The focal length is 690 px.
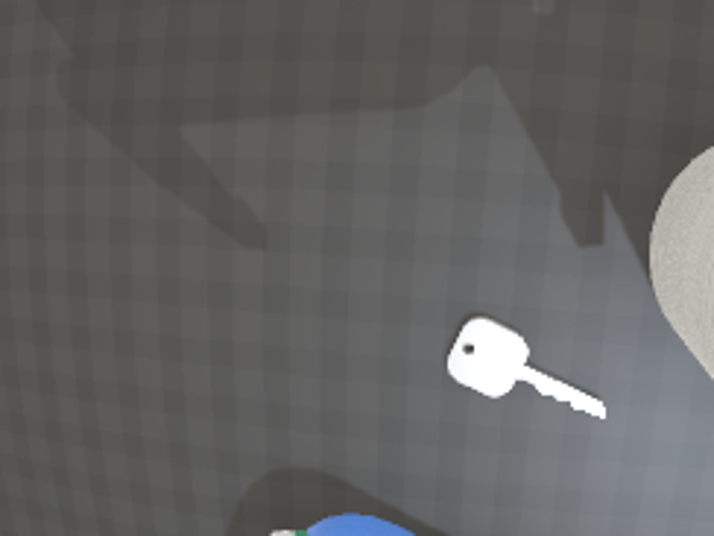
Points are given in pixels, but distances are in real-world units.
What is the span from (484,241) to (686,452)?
0.345ft

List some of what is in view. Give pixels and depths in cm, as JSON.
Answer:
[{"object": "key", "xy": [507, 364], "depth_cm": 22.6}]

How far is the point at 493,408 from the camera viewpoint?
23.4 centimetres

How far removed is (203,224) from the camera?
0.250 m

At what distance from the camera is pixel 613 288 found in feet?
0.712

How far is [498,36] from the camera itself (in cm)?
21.4

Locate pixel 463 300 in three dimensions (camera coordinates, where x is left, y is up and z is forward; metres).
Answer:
(-0.036, -0.011, 0.230)

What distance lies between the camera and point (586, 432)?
227mm

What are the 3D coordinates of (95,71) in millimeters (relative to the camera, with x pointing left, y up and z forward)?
(105, 77, 253)

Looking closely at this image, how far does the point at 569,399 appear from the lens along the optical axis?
22.3 centimetres

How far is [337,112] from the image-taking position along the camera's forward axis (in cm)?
23.1

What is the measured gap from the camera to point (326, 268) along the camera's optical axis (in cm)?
24.1
